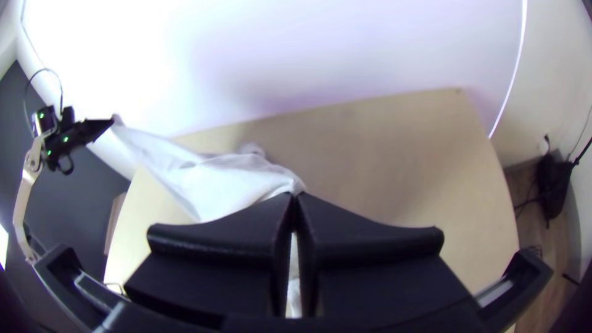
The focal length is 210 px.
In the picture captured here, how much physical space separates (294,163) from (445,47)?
471mm

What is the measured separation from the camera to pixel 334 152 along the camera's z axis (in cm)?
44.2

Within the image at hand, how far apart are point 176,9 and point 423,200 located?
2.140ft

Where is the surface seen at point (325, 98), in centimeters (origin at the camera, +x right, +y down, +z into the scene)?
(8.3, -11.5, 56.5)

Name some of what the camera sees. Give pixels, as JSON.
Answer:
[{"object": "t-shirt", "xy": [216, 182]}]

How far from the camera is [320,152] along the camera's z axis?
454 mm

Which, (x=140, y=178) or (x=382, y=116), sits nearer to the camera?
(x=382, y=116)

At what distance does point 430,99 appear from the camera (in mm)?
422

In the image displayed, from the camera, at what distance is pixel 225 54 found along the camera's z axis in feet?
1.562

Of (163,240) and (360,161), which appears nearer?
(163,240)

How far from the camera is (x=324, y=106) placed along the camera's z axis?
1.770ft

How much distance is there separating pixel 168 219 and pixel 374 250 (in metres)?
0.633

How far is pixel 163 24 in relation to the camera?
39.9 cm

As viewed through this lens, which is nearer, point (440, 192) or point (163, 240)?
point (163, 240)

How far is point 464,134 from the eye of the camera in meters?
0.335

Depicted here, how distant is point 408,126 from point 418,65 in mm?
177

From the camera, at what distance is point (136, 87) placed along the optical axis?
564 mm

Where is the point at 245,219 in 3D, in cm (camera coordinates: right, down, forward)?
(-1.5, 2.3, 5.8)
